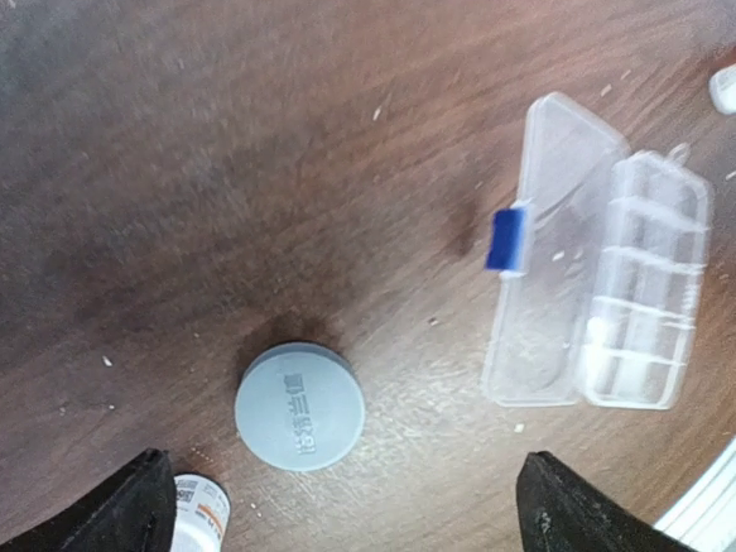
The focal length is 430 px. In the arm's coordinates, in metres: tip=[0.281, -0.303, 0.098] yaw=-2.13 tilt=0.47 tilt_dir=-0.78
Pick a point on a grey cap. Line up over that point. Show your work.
Grey cap: pixel (299, 402)
Where the gripper would land: (329, 404)
Gap right in the image ≈ -0.011 m
Gap up in the image ≈ 0.001 m
Image right, in the arm's axes = (cos(yaw), sin(yaw)) = (cos(-2.13), sin(-2.13)) = (-0.531, -0.848)
Image up, in the arm's axes = (-sin(yaw), cos(yaw)) = (0.848, -0.531)
Move = gap right * image right + gap up * image up = -0.011 * (-0.531, -0.848) + 0.001 * (0.848, -0.531) = (0.007, 0.009) m
Goal = tip + move = (0.281, -0.303) + (0.007, 0.009) = (0.288, -0.294) m
Length of the move = sqrt(0.007^2 + 0.009^2) = 0.011 m
Already lined up (within 0.02 m)? 0.011 < 0.02, so yes
